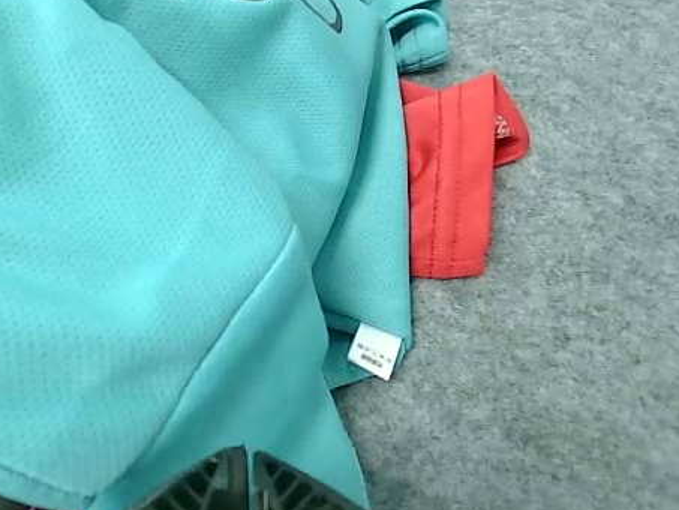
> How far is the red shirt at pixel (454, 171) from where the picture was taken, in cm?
I'd estimate 21.0 cm.
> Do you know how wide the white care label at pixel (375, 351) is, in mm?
I'd say 13 mm.
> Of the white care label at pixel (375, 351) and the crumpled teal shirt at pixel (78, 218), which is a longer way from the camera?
Looks like the white care label.
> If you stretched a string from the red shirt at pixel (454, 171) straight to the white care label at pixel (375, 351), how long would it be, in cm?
About 6.4 cm.
